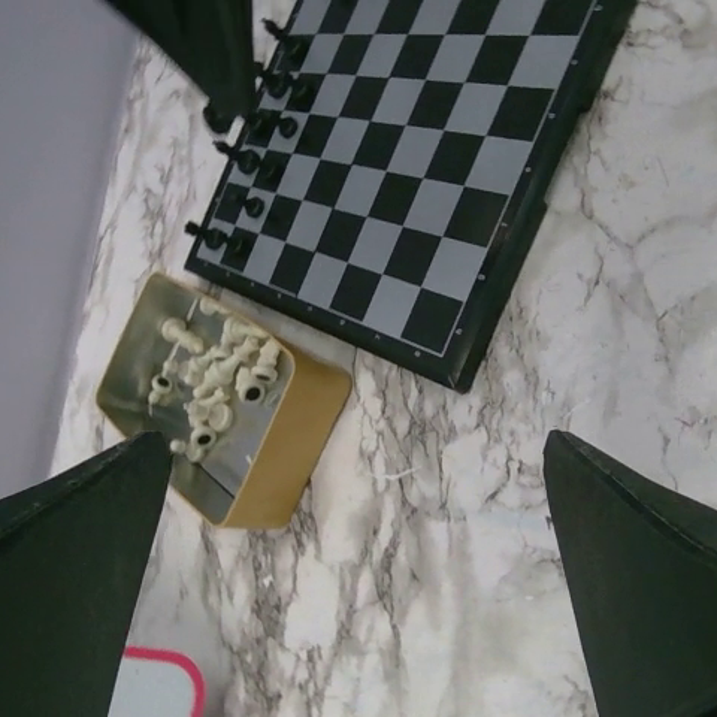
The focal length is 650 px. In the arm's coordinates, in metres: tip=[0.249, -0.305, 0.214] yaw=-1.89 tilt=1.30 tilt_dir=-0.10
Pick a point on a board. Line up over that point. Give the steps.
Board: at (381, 242)
Spot straight below the gripper: (631, 522)
Offset right in the image: about -0.120 m
Offset up in the image: about 0.176 m
Image right, in the arm's axes = (cos(yaw), sin(yaw)) = (cos(-1.89), sin(-1.89)) = (-0.314, -0.949)
Image up, in the arm's axes = (-sin(yaw), cos(yaw)) = (0.949, -0.314)
Move = offset right * image right + offset up * image up = -0.120 * (-0.314, -0.949) + 0.176 * (0.949, -0.314) = (0.205, 0.059) m
Target = tip + move = (0.249, -0.305) + (0.205, 0.059) = (0.454, -0.246) m
Length of the move = sqrt(0.205^2 + 0.059^2) = 0.213 m
Lined up already (within 0.02 m)? 0.213 >= 0.02, so no
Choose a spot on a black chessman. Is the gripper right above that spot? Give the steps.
Black chessman: at (245, 157)
Spot straight below the gripper: (631, 522)
Offset right in the image: about -0.236 m
Offset up in the image: about 0.286 m
Image right, in the arm's axes = (cos(yaw), sin(yaw)) = (cos(-1.89), sin(-1.89)) = (-0.314, -0.949)
Image up, in the arm's axes = (-sin(yaw), cos(yaw)) = (0.949, -0.314)
Move = offset right * image right + offset up * image up = -0.236 * (-0.314, -0.949) + 0.286 * (0.949, -0.314) = (0.346, 0.134) m
Target = tip + move = (0.249, -0.305) + (0.346, 0.134) = (0.595, -0.171) m
Length of the move = sqrt(0.346^2 + 0.134^2) = 0.371 m
Lined up (within 0.02 m)? 0.371 >= 0.02, so no
